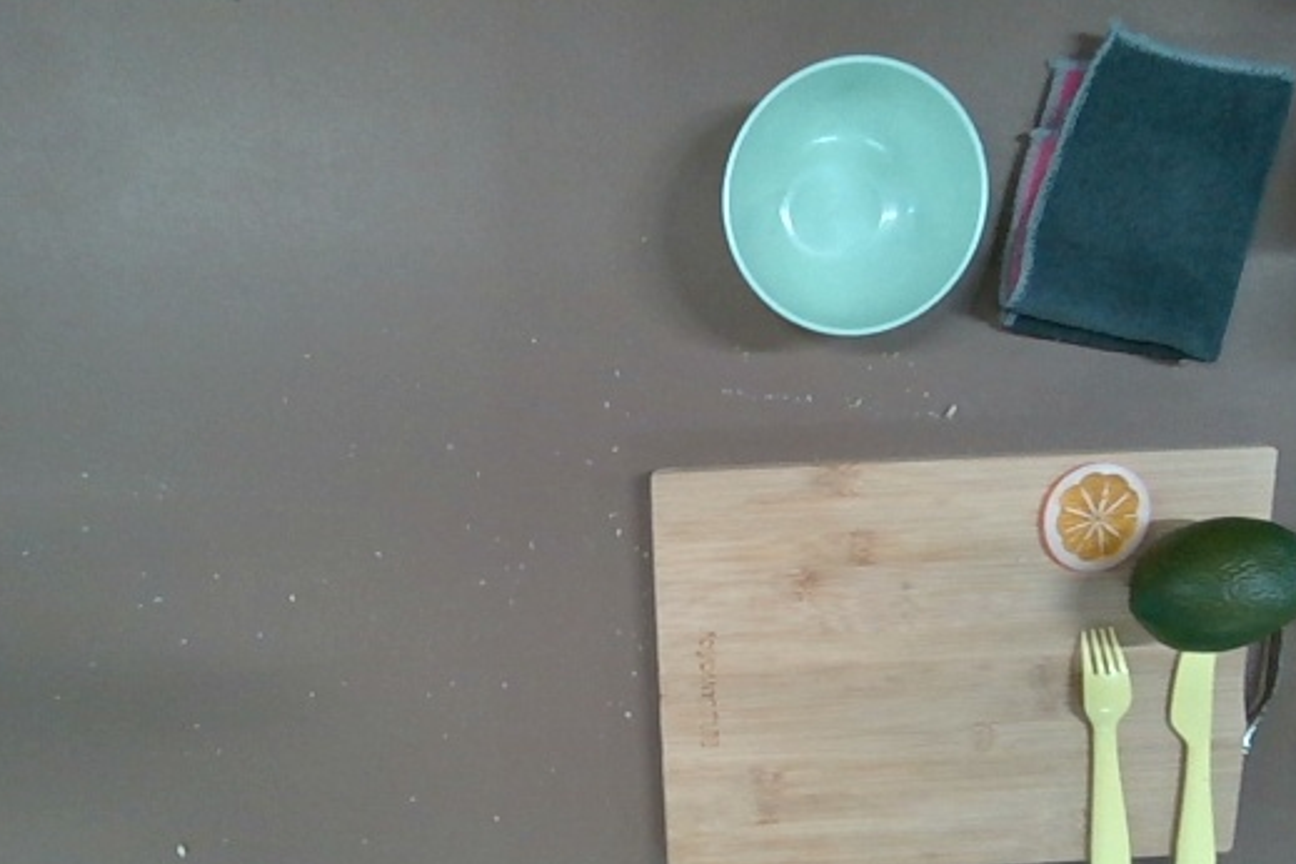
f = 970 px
the slice near (x=1097, y=508) grasp width: 6 centimetres
sensor-to-slice near (x=1097, y=508) distance: 50 centimetres
the cutting board camera range: 52 centimetres
